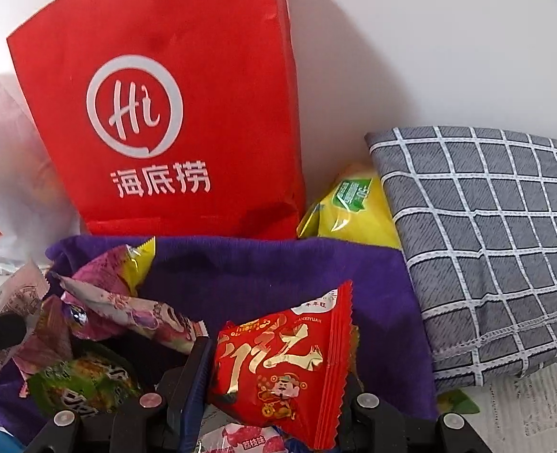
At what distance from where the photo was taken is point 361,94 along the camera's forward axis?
0.895ft

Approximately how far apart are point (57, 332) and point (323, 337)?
187mm

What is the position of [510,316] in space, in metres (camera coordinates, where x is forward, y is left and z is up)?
(0.155, -0.170, -0.056)

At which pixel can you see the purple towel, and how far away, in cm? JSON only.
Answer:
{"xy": [254, 274], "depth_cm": 23.9}

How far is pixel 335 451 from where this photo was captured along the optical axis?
0.195ft

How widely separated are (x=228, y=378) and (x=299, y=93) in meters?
0.271

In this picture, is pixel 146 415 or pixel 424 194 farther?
pixel 424 194

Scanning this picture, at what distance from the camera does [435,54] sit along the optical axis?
23.2 centimetres

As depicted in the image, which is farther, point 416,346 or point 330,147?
point 330,147

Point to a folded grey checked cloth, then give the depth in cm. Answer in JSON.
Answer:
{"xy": [502, 242], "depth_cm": 19.9}

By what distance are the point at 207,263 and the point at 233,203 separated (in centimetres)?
5.7

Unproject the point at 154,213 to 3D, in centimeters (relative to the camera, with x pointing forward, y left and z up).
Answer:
(24.8, 11.1, 1.4)

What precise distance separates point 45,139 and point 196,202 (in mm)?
164

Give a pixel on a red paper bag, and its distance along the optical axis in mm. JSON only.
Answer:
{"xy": [176, 112], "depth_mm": 186}

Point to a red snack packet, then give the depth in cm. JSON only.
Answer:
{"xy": [282, 375], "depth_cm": 7.8}

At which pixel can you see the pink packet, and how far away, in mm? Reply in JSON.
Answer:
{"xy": [19, 297], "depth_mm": 109}

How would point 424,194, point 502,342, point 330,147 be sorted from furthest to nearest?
1. point 330,147
2. point 424,194
3. point 502,342

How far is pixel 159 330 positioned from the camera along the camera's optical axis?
164 mm

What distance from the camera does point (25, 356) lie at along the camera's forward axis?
5.23 inches

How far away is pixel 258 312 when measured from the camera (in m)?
0.216

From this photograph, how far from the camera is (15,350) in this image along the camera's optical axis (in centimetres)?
10.2

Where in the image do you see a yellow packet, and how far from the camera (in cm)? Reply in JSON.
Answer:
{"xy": [353, 213], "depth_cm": 23.9}

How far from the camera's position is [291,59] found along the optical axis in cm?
20.0
